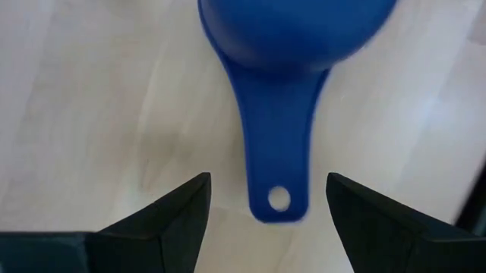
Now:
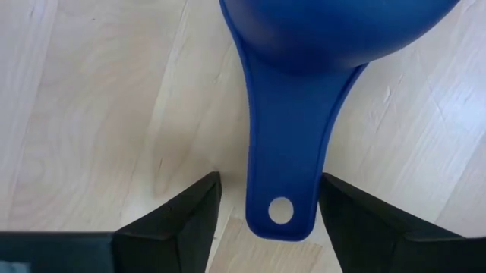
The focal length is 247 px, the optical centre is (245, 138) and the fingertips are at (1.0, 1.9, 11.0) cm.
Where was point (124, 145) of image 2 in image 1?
[114, 145]
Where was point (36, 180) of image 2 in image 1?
[28, 177]
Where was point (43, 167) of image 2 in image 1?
[35, 164]
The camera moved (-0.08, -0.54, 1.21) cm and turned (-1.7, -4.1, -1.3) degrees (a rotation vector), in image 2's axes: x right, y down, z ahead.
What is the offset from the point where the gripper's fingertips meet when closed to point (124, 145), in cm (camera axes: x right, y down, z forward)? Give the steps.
In image 1: (114, 145)
Lens distortion: small
With the camera's turn undone = (114, 145) rotated by (1.7, 4.1, 1.3) degrees = (136, 135)
Disparity in x = 136 - 124 = 12 px
Pixels from centre = 136 - 245 = -109 px
Depth = (focal length * move right - pixels from centre * move ahead) / disparity = (247 * (-0.08) - (-109) * 1.21) / 12 = (-19.76 - (-131.89)) / 12 = 112.13 / 12 = 9.3 cm
Right of the camera = (x - centre x) * depth / focal length = (124 - 245) * 9.3 / 247 = -4.6 cm
Down from the camera = (y - centre y) * depth / focal length = (145 - 138) * 9.3 / 247 = 0.3 cm
Offset = (right, down, depth) - fingertips = (-4.6, 0.3, 9.3) - (1.0, 1.9, 11.0) = (-5.6, -1.6, -1.7) cm
Is that point where the fingertips would close? no
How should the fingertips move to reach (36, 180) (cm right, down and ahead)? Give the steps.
In image 1: (28, 177)
Lens distortion: small
With the camera's turn undone = (28, 177) rotated by (1.7, 4.1, 1.3) degrees = (58, 163)
Disparity in x = 58 - 36 = 22 px
Pixels from centre = 58 - 245 = -187 px
Depth = (focal length * move right - pixels from centre * move ahead) / disparity = (247 * (-0.08) - (-187) * 1.21) / 22 = (-19.76 - (-226.27)) / 22 = 206.51 / 22 = 9.4 cm
Right of the camera ~ -8.1 cm
Down from the camera ~ 1.6 cm
Offset = (right, down, depth) - fingertips = (-8.1, 1.6, 9.4) - (1.0, 1.9, 11.0) = (-9.1, -0.3, -1.6) cm
Is that point where the fingertips would close? no
